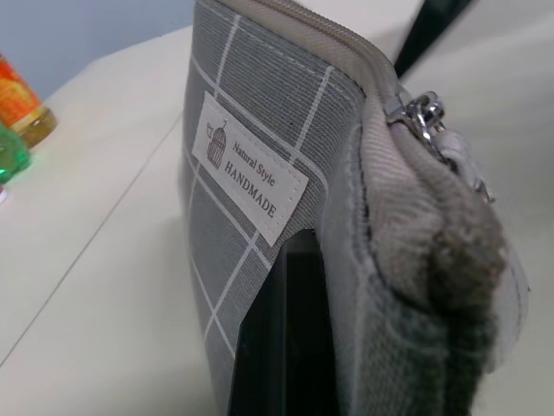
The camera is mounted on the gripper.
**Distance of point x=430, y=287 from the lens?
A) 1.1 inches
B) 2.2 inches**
B

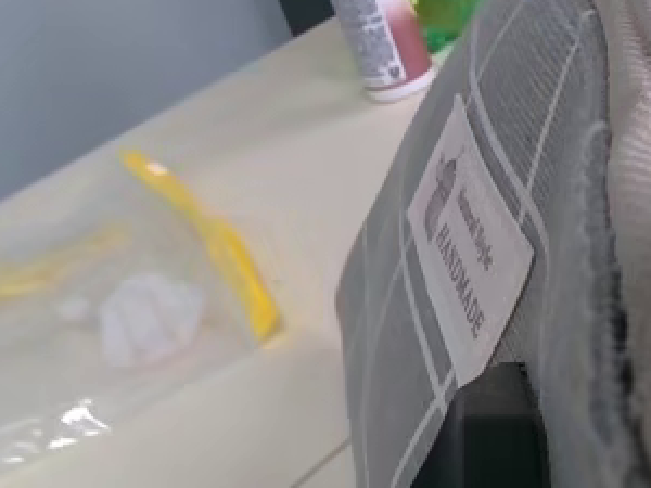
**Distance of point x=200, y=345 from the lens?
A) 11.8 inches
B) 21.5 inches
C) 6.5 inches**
A

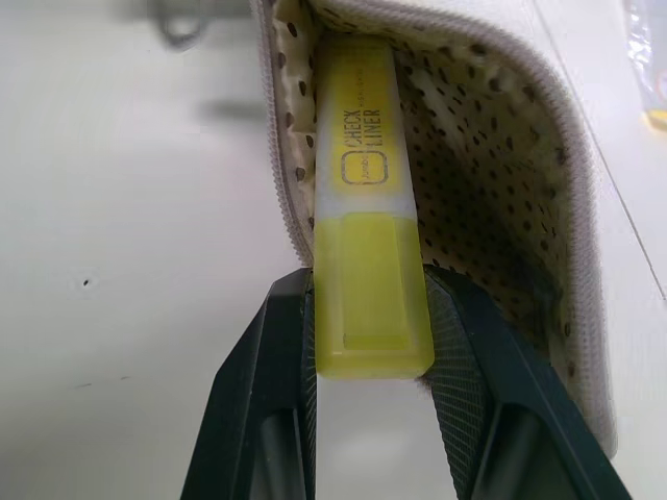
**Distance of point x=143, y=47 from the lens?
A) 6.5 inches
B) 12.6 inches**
A

